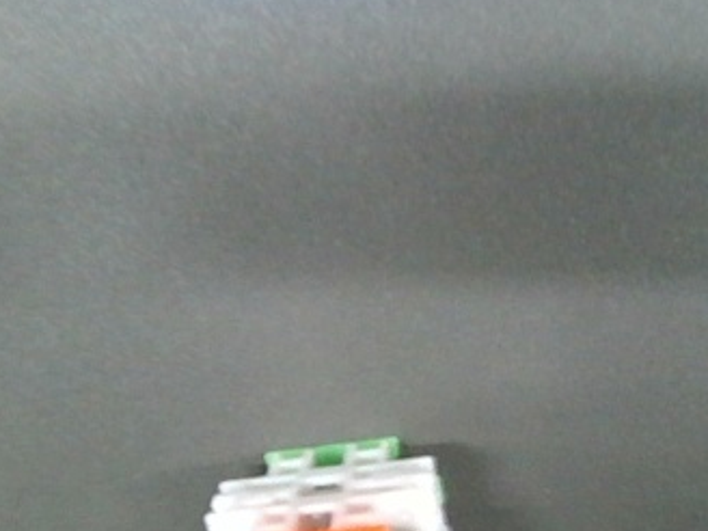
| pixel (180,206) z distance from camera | 13.9 cm |
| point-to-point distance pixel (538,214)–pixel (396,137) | 2.6 cm |
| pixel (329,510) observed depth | 13.1 cm |
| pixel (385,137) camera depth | 13.3 cm |
